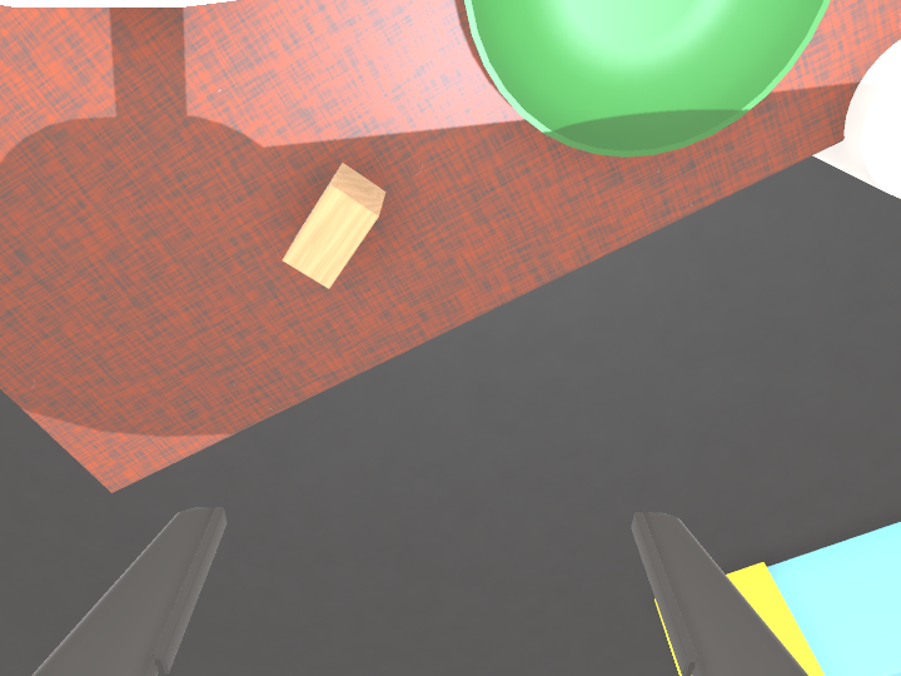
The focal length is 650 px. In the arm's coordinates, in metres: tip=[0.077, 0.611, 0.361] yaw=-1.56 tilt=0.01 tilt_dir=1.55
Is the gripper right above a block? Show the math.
Block: pixel (335, 227)
Where the gripper would land: (442, 158)
Error right in the image ≈ -0.053 m
Error up in the image ≈ -0.026 m
Image right, in the arm's axes = (cos(yaw), sin(yaw)) = (cos(-1.56), sin(-1.56)) = (0.011, -1.000)
Image up, in the arm's axes = (-sin(yaw), cos(yaw)) = (1.000, 0.011)
Move = error right × image right + error up × image up = -0.053 × (0.011, -1.000) + (-0.026) × (1.000, 0.011) = (-0.027, 0.053) m
New position = tip + move = (0.077, 0.611) + (-0.027, 0.053) = (0.050, 0.664) m
Distance to move = √((-0.027)² + 0.053²) = 0.059 m
Lined up (within 0.02 m)? 0.059 ≥ 0.02, so no
